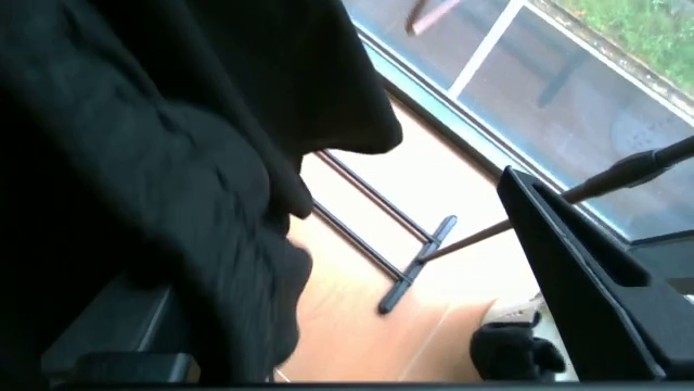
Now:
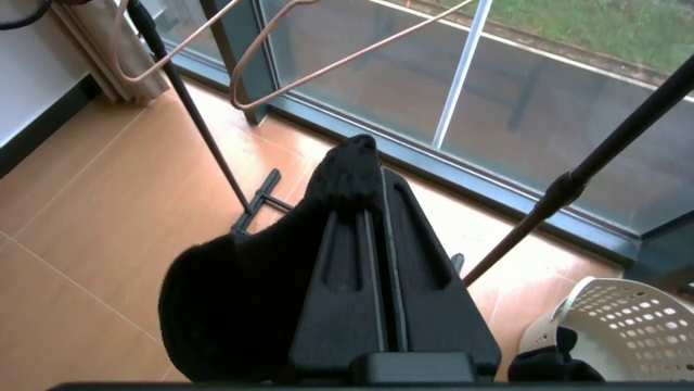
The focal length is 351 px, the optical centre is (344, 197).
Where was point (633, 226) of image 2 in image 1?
[627, 231]
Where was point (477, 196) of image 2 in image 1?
[487, 163]
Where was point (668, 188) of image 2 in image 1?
[681, 201]
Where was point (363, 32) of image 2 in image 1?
out of view
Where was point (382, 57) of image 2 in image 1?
out of view
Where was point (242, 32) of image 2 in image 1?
out of view
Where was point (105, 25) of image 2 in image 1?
out of view
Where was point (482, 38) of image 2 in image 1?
out of view
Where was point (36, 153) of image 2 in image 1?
out of view
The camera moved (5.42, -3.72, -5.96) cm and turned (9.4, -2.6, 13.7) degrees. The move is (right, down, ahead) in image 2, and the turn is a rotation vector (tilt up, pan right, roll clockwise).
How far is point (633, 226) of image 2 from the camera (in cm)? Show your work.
Match in image 1: (627, 231)
Lens distortion: small
With the camera's turn undone = (627, 231) rotated by (-9.4, 2.6, -13.7) degrees = (665, 218)
Parallax in x = 665 − 633 = 32 px
Pixels from centre = 665 − 344 = 321 px
Depth = (focal length × move right − pixels from centre × move ahead) ÷ parallax = (351 × 5.42 − 321 × (-5.96)) ÷ 32 = (1902.42 − (-1913.16)) ÷ 32 = 3815.58 ÷ 32 = 119.2 cm
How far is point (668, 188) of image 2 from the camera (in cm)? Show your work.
Match in image 1: (681, 201)
Lens distortion: small
With the camera's turn undone = (681, 201) rotated by (-9.4, 2.6, -13.7) degrees = (709, 174)
Parallax in x = 709 − 668 = 41 px
Pixels from centre = 709 − 344 = 365 px
Depth = (focal length × move right − pixels from centre × move ahead) ÷ parallax = (351 × 5.42 − 365 × (-5.96)) ÷ 41 = (1902.42 − (-2175.4)) ÷ 41 = 4077.82 ÷ 41 = 99.5 cm
